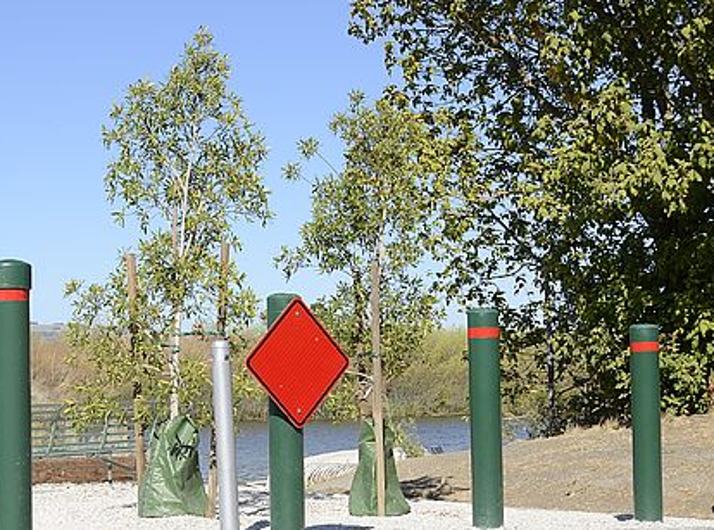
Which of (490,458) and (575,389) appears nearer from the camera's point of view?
(490,458)

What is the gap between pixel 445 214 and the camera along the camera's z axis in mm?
19299

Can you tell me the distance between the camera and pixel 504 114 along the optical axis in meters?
20.0

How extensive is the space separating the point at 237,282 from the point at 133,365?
1.15 m

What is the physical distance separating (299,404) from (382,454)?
2573 mm

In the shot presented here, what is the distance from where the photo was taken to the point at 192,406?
13.0 m

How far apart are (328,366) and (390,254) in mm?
6842

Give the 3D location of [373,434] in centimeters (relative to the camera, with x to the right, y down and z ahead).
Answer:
(14, 144, 1251)

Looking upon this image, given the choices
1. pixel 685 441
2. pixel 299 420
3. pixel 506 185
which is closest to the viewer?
pixel 299 420

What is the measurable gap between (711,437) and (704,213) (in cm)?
356

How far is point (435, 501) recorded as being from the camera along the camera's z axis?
14625mm

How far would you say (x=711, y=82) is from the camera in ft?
60.7

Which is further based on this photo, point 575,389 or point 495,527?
point 575,389

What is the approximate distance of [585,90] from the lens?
61.5ft

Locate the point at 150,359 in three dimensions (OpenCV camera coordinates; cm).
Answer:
(-179, 82, 1268)

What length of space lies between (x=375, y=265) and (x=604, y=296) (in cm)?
755

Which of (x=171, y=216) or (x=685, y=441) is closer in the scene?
(x=171, y=216)

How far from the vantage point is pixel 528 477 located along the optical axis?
15573 millimetres

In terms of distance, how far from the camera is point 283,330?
1007 centimetres

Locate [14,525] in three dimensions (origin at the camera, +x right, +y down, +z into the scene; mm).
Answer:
(-1958, 1489, 8229)

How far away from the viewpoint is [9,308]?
27.7 feet

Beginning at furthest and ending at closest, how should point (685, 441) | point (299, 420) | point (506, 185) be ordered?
point (506, 185) > point (685, 441) > point (299, 420)

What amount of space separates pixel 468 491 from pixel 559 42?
5808mm
